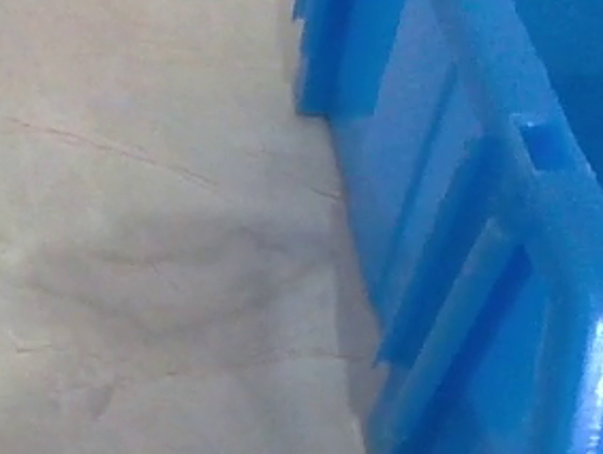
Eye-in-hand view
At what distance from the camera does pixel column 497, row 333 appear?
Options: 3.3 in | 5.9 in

5.9 in

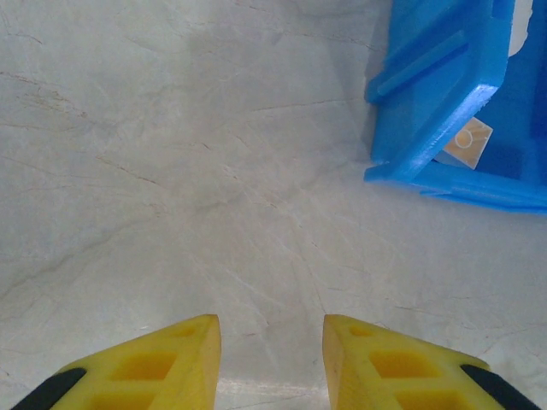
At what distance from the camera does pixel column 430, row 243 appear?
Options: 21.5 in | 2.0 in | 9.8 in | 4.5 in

9.8 in

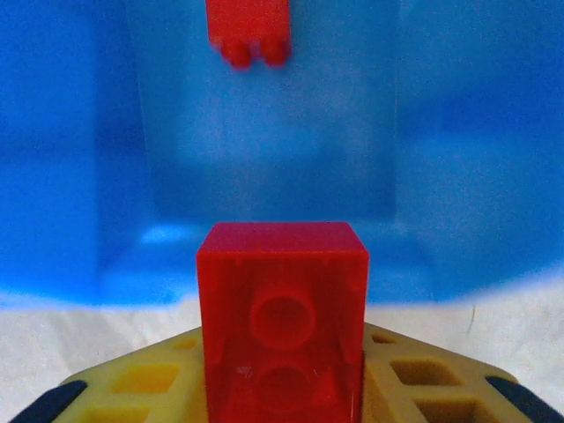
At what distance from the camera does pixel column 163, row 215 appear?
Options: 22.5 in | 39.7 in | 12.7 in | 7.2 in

7.2 in

